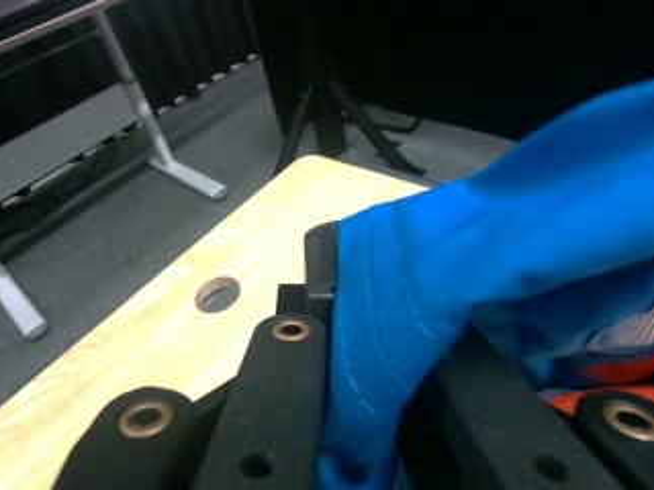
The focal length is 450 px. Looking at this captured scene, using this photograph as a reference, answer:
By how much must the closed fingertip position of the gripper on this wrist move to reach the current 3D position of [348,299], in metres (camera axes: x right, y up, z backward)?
(0.001, -0.002, 0.037)

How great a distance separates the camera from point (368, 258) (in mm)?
80

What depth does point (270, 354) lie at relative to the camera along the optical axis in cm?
6.8

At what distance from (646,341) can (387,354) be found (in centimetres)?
5.1

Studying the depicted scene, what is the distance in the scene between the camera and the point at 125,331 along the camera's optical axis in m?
0.446

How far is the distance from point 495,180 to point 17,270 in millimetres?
1866

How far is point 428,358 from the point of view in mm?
65

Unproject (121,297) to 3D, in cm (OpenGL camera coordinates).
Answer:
(-64.7, -16.4, -135.8)

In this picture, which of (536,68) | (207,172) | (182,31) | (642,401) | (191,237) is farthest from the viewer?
(182,31)

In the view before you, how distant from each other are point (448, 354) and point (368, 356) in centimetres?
1.3

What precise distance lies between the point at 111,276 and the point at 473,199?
1.551 m

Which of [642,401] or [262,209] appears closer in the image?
[642,401]

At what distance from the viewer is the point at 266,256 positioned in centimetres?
49.4

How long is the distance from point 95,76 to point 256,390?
2140 mm

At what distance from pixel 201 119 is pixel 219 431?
2.244m

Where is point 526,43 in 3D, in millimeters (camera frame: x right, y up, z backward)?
(502, 510, -1149)

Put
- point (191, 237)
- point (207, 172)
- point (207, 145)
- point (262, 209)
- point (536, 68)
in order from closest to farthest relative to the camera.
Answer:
point (262, 209) < point (536, 68) < point (191, 237) < point (207, 172) < point (207, 145)

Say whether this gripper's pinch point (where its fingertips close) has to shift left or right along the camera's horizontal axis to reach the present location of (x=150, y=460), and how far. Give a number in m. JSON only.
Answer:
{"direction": "left", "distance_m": 0.024}

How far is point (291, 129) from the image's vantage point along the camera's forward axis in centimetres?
150.9

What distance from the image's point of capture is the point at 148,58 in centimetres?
204.0

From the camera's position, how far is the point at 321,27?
4.387ft

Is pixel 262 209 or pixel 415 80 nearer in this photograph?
pixel 262 209

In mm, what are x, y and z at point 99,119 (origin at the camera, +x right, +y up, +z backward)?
(-825, 455, -1553)

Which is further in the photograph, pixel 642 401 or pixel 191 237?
pixel 191 237

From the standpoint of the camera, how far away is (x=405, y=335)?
6.6 cm

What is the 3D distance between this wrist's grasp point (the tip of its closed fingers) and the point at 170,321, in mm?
378

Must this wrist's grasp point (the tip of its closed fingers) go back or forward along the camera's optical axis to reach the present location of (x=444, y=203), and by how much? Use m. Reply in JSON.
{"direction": "back", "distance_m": 0.038}
